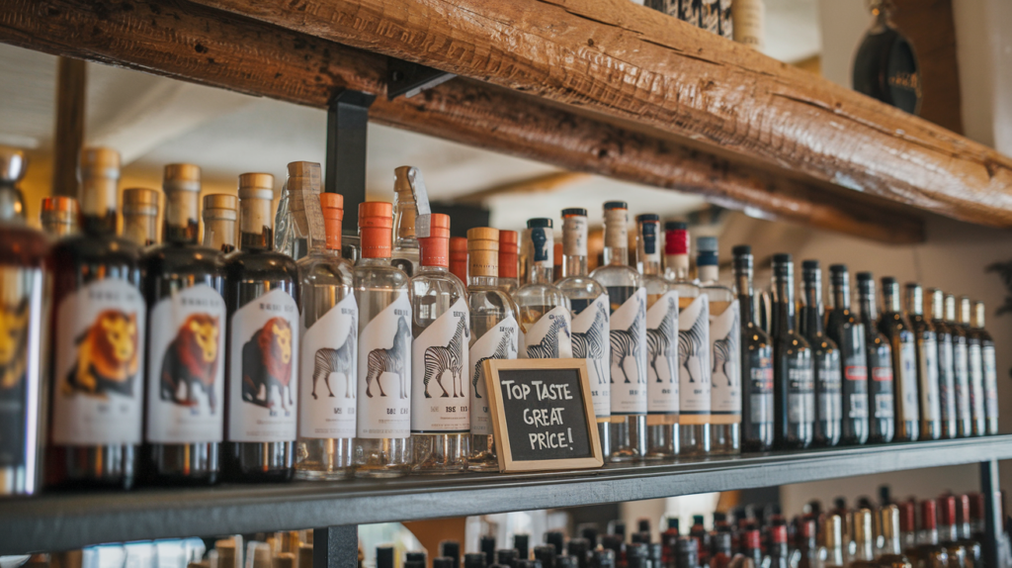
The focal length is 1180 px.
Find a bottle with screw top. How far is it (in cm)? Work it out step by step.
Location: (90, 327)
Endpoints: (93, 485), (99, 147)
Size in the image = sqrt((99 - 93)^2 + (485 - 147)^2) = 338 px
Real size: about 27.0 cm
Depth = focal length * real size / size in the image = 1180 * 27.0 / 338 = 94.3 cm
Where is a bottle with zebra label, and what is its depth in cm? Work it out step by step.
Location: (380, 351)
Endpoints: (377, 202), (384, 475)
Size in the image = sqrt((384 - 377)^2 + (475 - 202)^2) = 273 px
Real size: about 28.0 cm
Depth = focal length * real size / size in the image = 1180 * 28.0 / 273 = 121.0 cm
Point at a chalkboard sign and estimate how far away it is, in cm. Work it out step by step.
Location: (543, 414)
Endpoints: (505, 359), (579, 468)
Size in the image = sqrt((579 - 505)^2 + (468 - 359)^2) = 132 px
Real size: about 14.3 cm
Depth = focal length * real size / size in the image = 1180 * 14.3 / 132 = 127.8 cm
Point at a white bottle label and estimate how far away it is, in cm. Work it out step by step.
Location: (99, 365)
Endpoints: (93, 444), (106, 278)
Size in the image = sqrt((106 - 93)^2 + (444 - 278)^2) = 167 px
Real size: about 13.3 cm
Depth = focal length * real size / size in the image = 1180 * 13.3 / 167 = 94.0 cm
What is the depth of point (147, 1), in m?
1.31
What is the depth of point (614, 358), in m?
1.45
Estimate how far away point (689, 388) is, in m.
1.53
